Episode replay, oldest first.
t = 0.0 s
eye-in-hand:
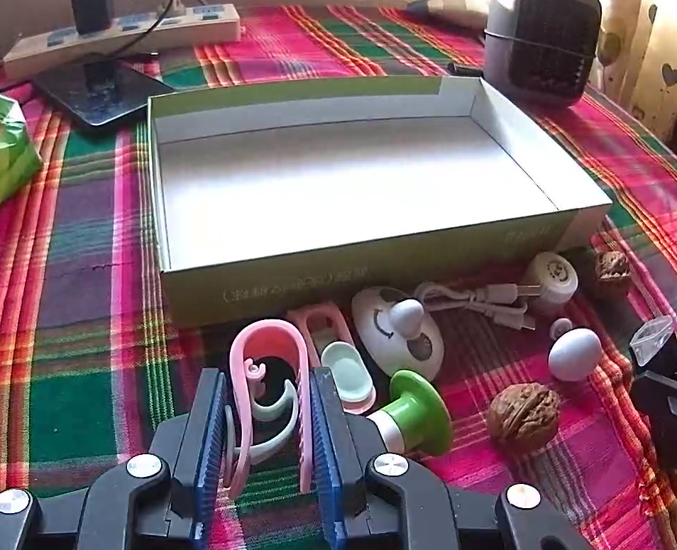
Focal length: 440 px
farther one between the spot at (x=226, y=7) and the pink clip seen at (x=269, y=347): the spot at (x=226, y=7)
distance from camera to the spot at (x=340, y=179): 24.8 centimetres
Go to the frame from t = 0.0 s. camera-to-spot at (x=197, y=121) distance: 25.1 centimetres
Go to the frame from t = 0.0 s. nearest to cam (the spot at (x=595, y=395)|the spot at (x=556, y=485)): the spot at (x=556, y=485)
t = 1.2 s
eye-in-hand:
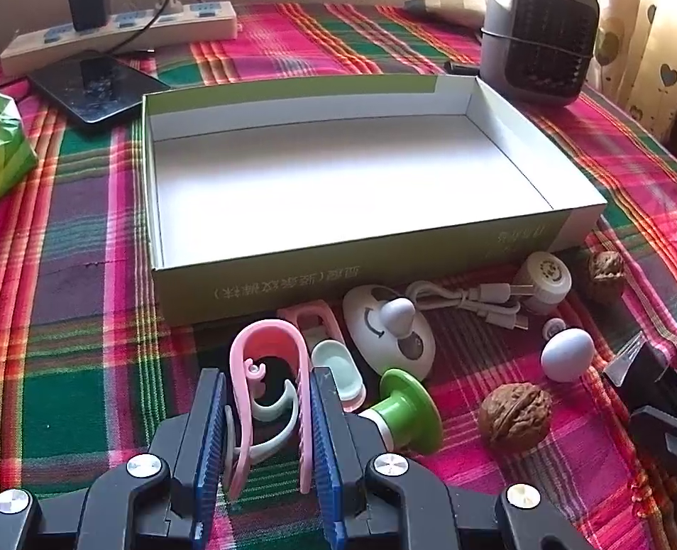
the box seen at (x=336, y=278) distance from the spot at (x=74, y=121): 23.3 centimetres
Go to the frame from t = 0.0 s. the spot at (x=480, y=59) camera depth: 44.8 centimetres
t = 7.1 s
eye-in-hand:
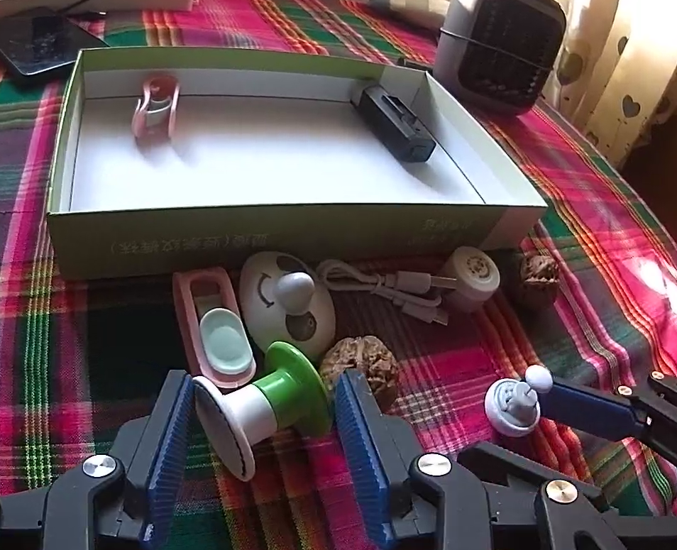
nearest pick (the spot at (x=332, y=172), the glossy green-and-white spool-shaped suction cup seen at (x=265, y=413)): the glossy green-and-white spool-shaped suction cup seen at (x=265, y=413)
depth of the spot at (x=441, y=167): 27.9 centimetres
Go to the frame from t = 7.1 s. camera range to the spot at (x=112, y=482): 6.7 centimetres
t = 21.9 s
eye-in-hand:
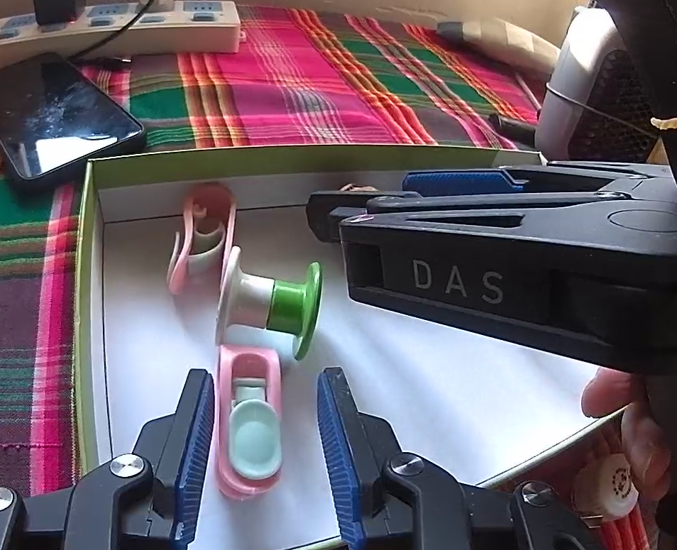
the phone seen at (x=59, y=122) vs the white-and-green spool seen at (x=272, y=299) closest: the white-and-green spool
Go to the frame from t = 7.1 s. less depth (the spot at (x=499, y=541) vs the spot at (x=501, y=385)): the spot at (x=499, y=541)
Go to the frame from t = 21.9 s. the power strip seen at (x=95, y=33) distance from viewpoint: 25.7 centimetres
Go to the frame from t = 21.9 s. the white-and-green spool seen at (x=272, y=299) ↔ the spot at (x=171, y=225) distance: 7.1 centimetres
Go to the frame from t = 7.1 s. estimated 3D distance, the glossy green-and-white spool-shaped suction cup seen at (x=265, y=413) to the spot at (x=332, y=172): 15.4 centimetres
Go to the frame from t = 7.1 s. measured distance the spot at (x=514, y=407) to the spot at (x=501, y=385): 1.4 centimetres
